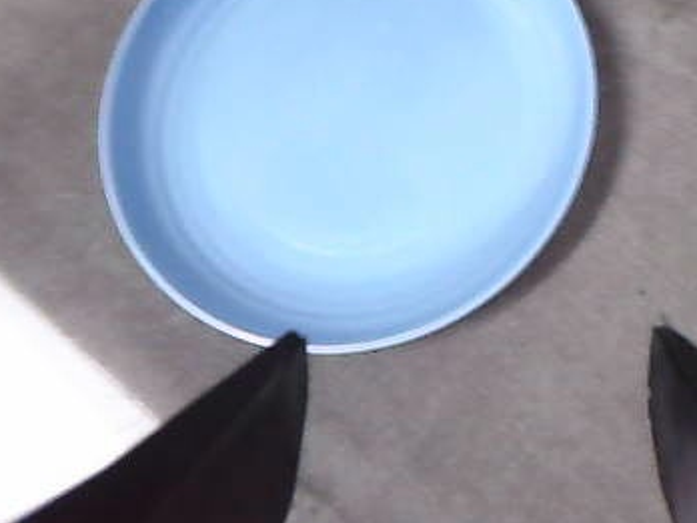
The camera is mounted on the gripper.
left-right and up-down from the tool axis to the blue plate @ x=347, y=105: Left: 53 millimeters and down: 51 millimeters.
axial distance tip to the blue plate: 257 millimeters.
